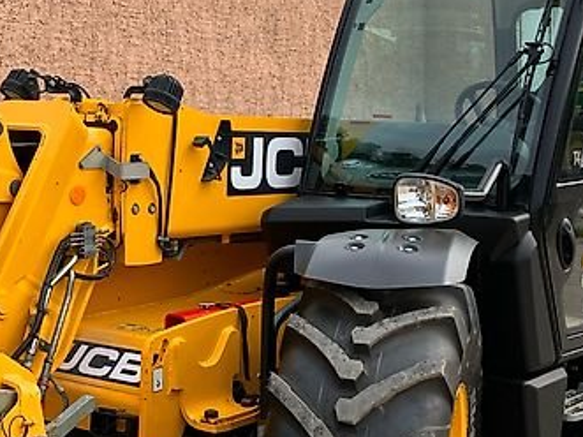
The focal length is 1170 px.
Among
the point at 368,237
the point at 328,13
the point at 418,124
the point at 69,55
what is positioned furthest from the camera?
the point at 328,13

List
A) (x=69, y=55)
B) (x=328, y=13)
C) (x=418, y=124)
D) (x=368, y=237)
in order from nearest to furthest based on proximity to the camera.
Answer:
(x=368, y=237)
(x=418, y=124)
(x=69, y=55)
(x=328, y=13)

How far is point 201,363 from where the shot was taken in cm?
361

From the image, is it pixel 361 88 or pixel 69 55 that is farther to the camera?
pixel 69 55

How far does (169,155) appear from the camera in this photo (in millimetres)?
3789

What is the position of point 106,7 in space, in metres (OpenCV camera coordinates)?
(-1.81, -2.05, 11.53)

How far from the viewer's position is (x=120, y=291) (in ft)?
13.0

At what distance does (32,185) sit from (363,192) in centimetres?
123

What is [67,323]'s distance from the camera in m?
3.50

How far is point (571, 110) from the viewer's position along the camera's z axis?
397cm

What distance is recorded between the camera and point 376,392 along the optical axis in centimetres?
298

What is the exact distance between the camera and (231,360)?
372 centimetres

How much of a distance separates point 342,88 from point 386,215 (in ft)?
2.26

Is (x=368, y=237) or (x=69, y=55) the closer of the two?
(x=368, y=237)

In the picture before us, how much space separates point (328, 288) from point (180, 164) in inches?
31.6

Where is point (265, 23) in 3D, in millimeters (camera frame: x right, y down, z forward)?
(-314, -2224, 13670)

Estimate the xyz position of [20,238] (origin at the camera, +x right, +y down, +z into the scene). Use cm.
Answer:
(-79, 6, 339)

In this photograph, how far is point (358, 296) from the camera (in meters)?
3.24

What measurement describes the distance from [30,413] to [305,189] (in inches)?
72.9

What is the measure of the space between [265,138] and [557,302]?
1.15 meters

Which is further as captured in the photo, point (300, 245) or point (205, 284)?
point (205, 284)

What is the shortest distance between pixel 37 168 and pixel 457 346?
1315mm

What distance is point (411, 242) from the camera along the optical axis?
3.40 m
